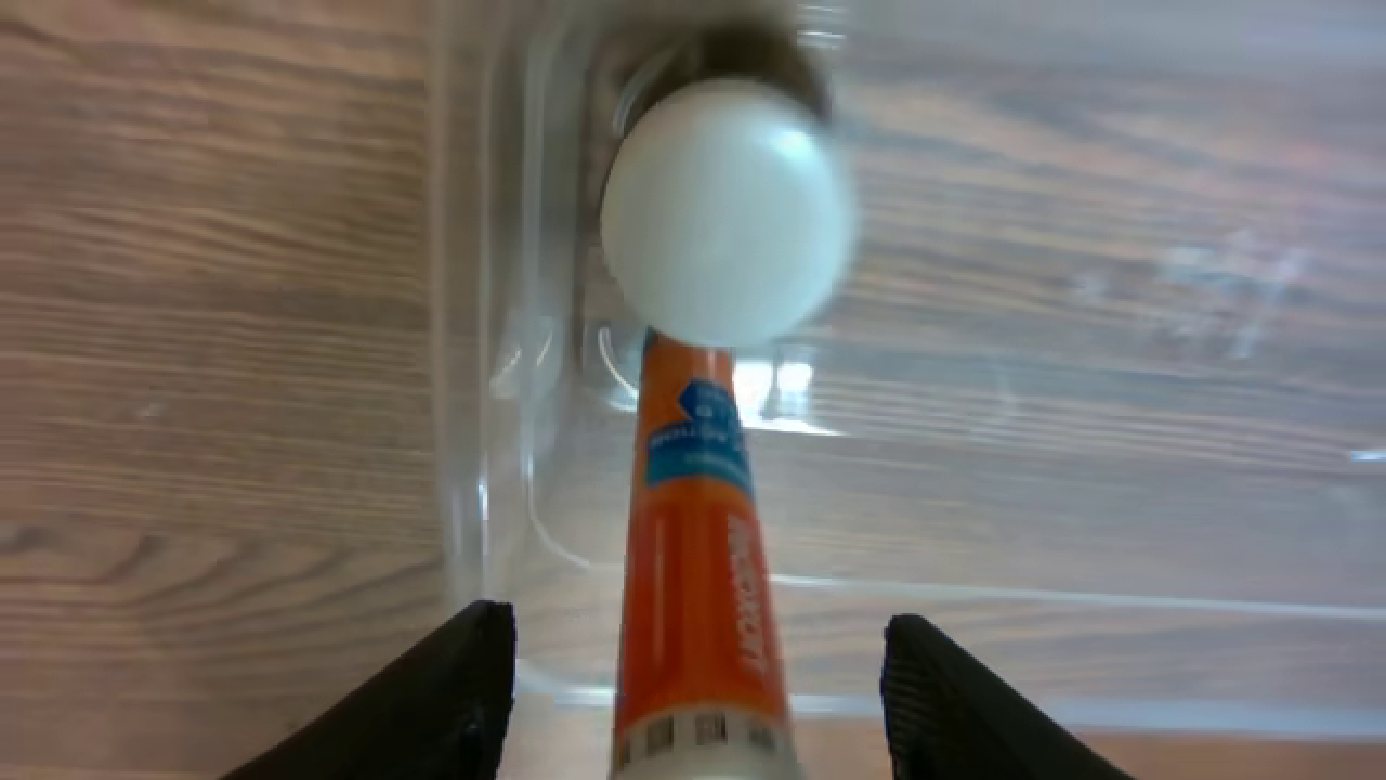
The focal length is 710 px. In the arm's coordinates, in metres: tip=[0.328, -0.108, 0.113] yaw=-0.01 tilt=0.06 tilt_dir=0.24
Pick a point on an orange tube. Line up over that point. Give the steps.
Orange tube: pixel (694, 564)
Where the gripper would land: (673, 397)
Gap right in the picture ≈ 0.002 m
Gap up in the picture ≈ -0.008 m
Picture right, in the arm's axes = (cos(yaw), sin(yaw)) = (cos(-0.01), sin(-0.01)) = (1.000, -0.010)
Picture up, in the arm's axes = (-sin(yaw), cos(yaw)) = (0.010, 1.000)
Move = gap right × picture right + gap up × picture up = 0.002 × (1.000, -0.010) + (-0.008) × (0.010, 1.000) = (0.002, -0.008) m
New position = tip + move = (0.328, -0.108) + (0.002, -0.008) = (0.330, -0.116) m
Length of the move = √(0.002² + (-0.008)²) = 0.008 m
Lined up already (within 0.02 m)? 0.008 < 0.02, so yes
